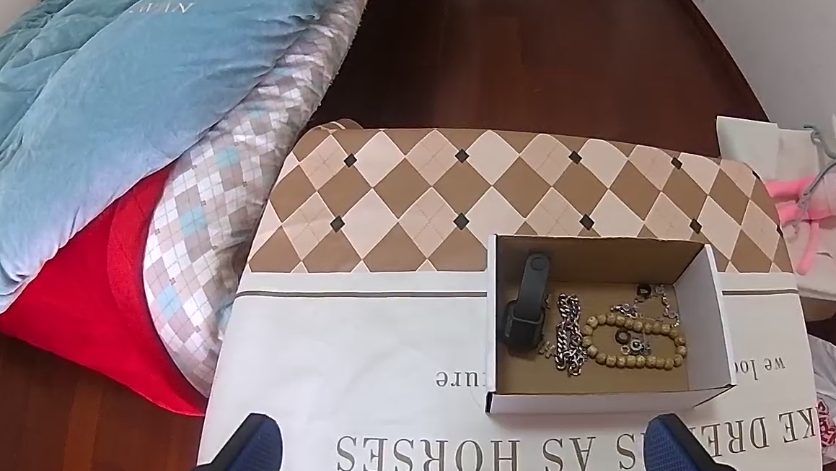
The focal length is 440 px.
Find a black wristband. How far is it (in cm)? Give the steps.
Pixel: (525, 303)
Endpoints: (518, 350), (532, 252)
Size in pixels = sqrt((532 - 518)^2 + (350 - 252)^2) = 99 px
Real size ≈ 7.7 cm
Depth = focal length * real size / size in pixels = 440 * 7.7 / 99 = 34.2 cm
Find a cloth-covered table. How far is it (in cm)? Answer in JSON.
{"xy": [384, 360], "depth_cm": 36.0}
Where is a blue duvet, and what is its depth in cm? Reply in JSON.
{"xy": [132, 71], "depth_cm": 33.6}
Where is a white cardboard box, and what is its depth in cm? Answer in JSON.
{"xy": [708, 303], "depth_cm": 31.2}
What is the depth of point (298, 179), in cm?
45.1
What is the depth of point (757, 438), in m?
0.31
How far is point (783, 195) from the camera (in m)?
0.72
